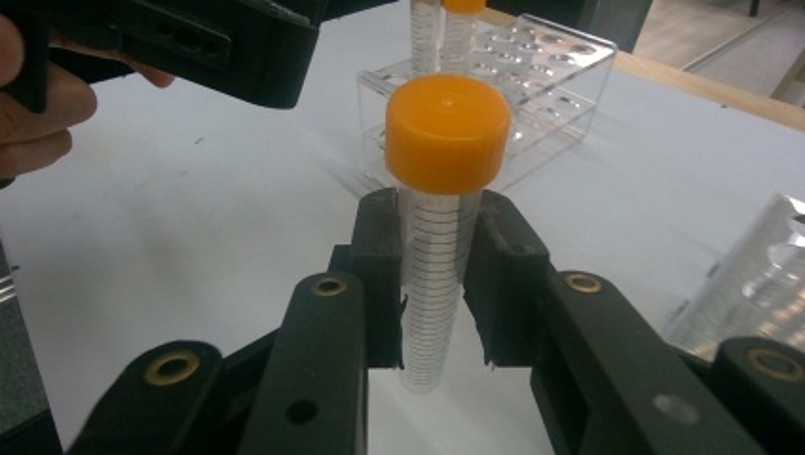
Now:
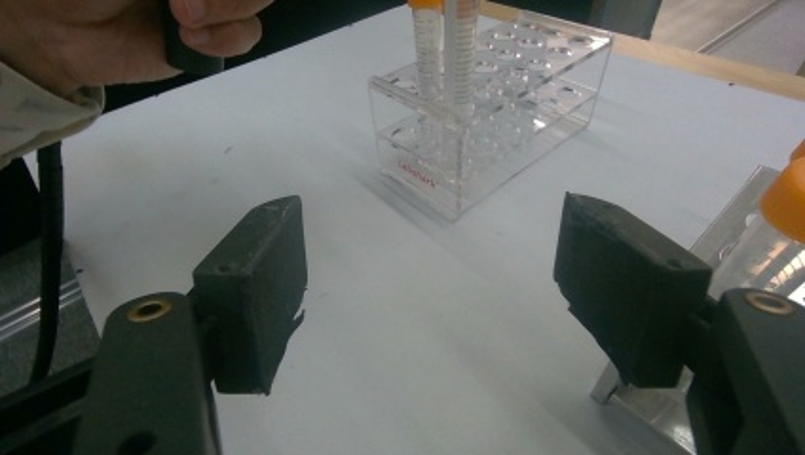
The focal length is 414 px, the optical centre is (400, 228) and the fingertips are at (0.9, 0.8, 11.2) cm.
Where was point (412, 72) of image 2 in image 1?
[406, 70]
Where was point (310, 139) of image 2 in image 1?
[290, 133]
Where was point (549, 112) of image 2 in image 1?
[546, 123]
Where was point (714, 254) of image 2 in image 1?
[739, 289]
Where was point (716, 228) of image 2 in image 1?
[736, 261]
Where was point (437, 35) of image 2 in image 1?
[435, 30]
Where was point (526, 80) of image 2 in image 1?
[527, 86]
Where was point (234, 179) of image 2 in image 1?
[203, 173]
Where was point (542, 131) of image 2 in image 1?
[538, 142]
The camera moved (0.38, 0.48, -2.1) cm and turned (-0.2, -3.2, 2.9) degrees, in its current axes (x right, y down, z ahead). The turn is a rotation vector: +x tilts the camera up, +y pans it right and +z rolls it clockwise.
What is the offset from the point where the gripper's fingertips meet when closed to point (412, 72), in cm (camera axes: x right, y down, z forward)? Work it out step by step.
Match in image 1: (406, 70)
Lens distortion: small
With the camera's turn undone = (406, 70) rotated by (0.2, 3.2, -2.9) degrees = (421, 67)
Disparity in x = 421 - 412 = 9 px, too small to triangulate
Depth by eye ≈ 26.6 cm
Right of the camera = (x - centre x) * depth / focal length = (412 - 400) * 26.6 / 414 = 0.8 cm
Down from the camera = (y - centre y) * depth / focal length = (72 - 228) * 26.6 / 414 = -10.0 cm
From the fingertips = (right, down, depth) - fingertips = (0.8, -10.0, 26.6) - (0.9, 0.8, 11.2) = (-0.1, -10.8, 15.4) cm
Between the fingers? no
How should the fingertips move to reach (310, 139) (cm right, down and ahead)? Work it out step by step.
Match in image 1: (290, 133)
Lens distortion: small
With the camera's turn undone = (290, 133) rotated by (0.2, 3.2, -2.9) degrees = (310, 138)
Disparity in y = 138 - 139 = -1 px, too small to triangulate
Depth by eye ≈ 34.5 cm
Right of the camera = (x - centre x) * depth / focal length = (310 - 400) * 34.5 / 414 = -7.5 cm
Down from the camera = (y - centre y) * depth / focal length = (139 - 228) * 34.5 / 414 = -7.4 cm
From the fingertips = (right, down, depth) - fingertips = (-7.5, -7.4, 34.5) - (0.9, 0.8, 11.2) = (-8.4, -8.2, 23.3) cm
Between the fingers? no
